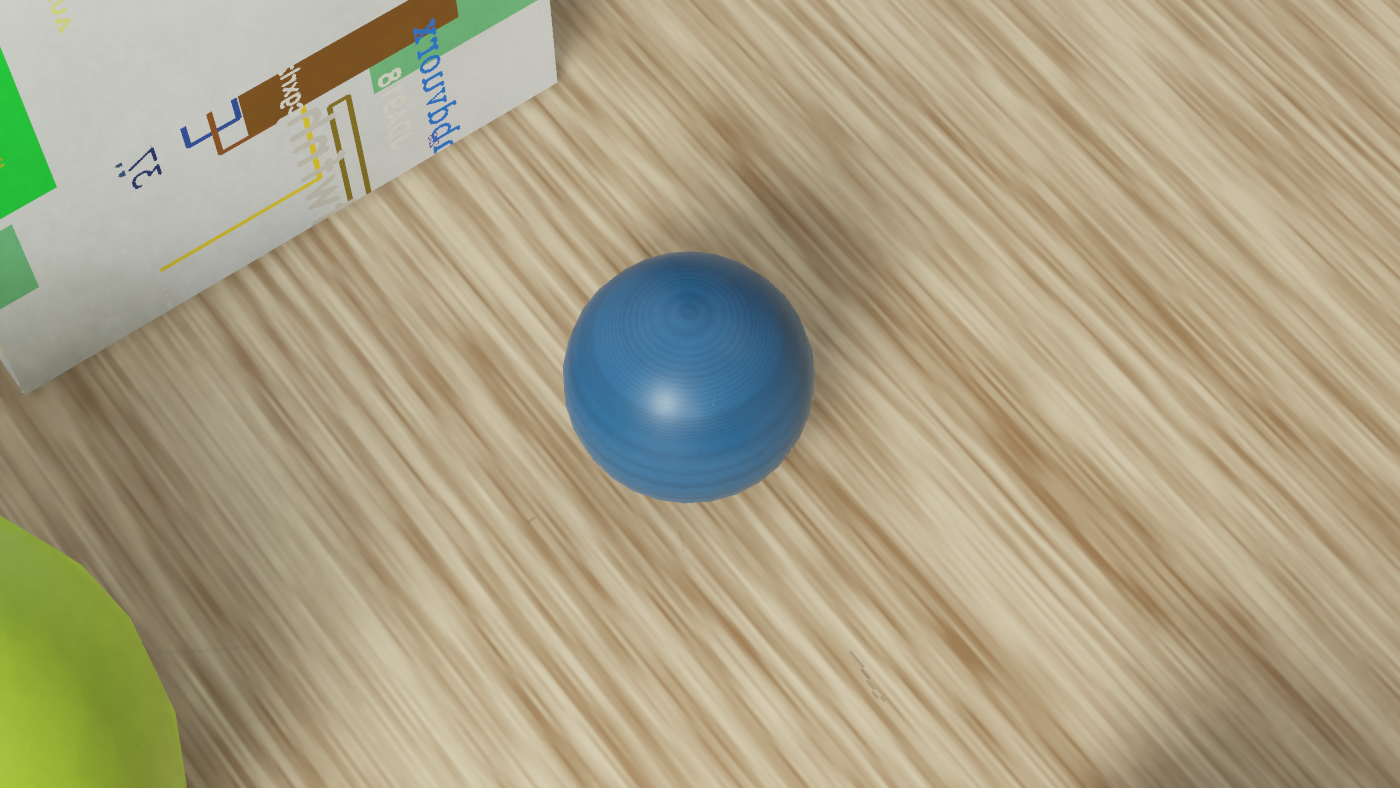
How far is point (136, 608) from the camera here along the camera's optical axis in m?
0.350

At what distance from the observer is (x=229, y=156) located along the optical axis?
1.158 ft

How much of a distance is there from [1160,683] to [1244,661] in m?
0.012

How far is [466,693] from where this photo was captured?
34.4 centimetres

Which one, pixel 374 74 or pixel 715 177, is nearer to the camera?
pixel 374 74

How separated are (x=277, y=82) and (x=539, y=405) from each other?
5.8cm

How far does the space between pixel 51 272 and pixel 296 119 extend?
3.9 cm

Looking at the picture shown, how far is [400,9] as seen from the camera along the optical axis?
0.352 meters

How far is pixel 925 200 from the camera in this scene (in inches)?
14.99

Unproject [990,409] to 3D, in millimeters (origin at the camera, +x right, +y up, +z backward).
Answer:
(41, -2, -364)

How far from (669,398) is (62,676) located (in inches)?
3.39

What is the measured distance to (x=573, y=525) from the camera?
35.5 cm

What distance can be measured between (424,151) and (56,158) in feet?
0.217

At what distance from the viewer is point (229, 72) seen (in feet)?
1.113

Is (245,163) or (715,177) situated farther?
(715,177)

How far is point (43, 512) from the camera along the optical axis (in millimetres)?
357

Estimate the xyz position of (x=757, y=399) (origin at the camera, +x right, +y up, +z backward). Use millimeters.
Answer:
(7, -1, -333)

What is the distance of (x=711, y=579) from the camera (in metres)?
0.351

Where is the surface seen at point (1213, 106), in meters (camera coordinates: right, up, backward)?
(0.077, 0.043, -0.388)

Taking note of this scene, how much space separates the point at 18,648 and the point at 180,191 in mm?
89
